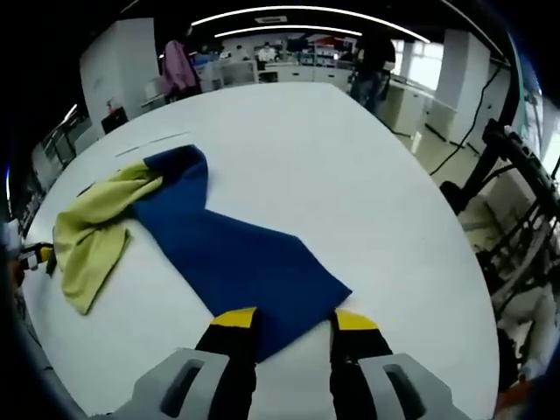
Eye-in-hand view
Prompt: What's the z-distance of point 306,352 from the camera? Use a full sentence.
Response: From the lens, point 306,352 is about 10.7 cm away.

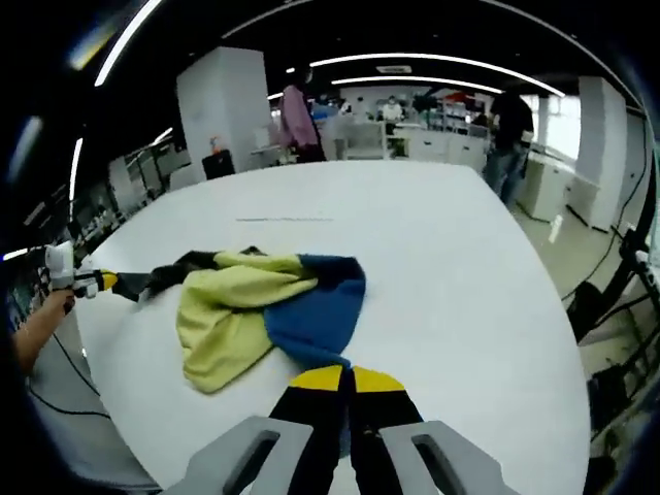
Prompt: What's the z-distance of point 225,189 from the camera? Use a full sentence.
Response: From the lens, point 225,189 is about 85.4 cm away.

